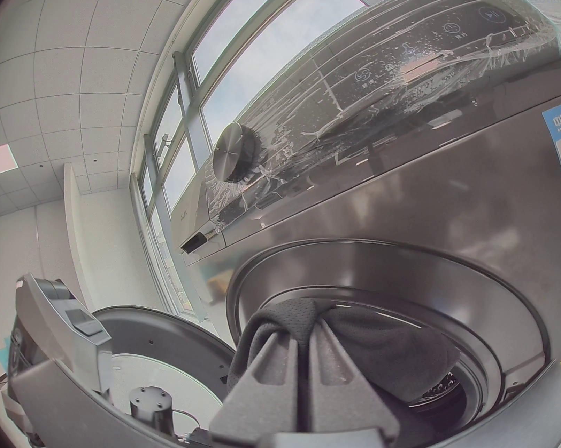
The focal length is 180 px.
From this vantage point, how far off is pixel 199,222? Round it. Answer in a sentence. In camera coordinates, pixel 199,222 has a depth of 10 inches.
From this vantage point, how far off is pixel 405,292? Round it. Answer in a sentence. In camera coordinates, pixel 405,292 has a depth of 4 inches.
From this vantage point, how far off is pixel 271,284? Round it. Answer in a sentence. In camera coordinates, pixel 271,284 has a depth of 8 inches.
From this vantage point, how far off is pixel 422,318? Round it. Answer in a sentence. In camera coordinates, pixel 422,318 has a depth of 4 inches.
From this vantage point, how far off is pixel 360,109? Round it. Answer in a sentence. In camera coordinates, pixel 360,109 has a depth of 4 inches.
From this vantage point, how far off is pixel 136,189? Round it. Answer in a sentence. In camera coordinates, pixel 136,189 has a depth of 118 inches.
